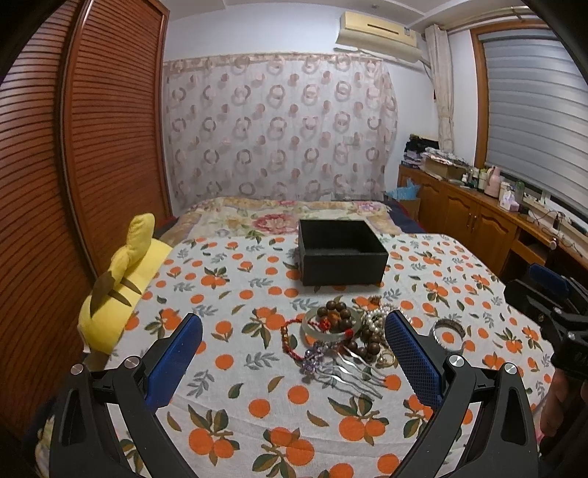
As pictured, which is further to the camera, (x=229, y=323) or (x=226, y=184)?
(x=226, y=184)

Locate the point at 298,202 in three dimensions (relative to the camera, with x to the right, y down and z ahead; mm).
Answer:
(35, -328, 1514)

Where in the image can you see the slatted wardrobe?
[92, 146]

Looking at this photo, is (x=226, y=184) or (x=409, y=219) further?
(x=226, y=184)

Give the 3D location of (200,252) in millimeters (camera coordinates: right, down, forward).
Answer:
(-182, 4, 419)

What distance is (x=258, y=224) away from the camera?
49.00 inches

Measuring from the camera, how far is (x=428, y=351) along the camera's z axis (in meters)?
0.070

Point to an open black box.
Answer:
(343, 253)

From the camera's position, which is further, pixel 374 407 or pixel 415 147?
pixel 415 147

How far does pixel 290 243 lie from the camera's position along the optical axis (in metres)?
0.452

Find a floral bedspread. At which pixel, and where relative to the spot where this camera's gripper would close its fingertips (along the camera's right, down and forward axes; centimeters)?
(279,217), offset (-8.6, -22.8, 119.4)

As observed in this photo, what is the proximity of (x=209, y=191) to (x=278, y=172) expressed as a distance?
0.711 meters

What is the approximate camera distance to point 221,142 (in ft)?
6.208

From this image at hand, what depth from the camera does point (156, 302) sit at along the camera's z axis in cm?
29.0

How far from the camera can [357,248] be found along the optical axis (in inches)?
17.10

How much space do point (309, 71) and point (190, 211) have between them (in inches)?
65.77

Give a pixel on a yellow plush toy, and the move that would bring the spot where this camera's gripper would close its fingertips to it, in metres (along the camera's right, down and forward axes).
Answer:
(118, 293), offset (-0.414, 0.068, 0.277)

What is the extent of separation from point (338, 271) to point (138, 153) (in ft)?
3.544

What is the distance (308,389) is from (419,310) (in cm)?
19.8

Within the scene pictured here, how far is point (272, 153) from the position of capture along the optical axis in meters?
2.003

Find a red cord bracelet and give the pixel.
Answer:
(286, 339)

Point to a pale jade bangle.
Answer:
(329, 330)

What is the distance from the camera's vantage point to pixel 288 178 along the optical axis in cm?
213.5
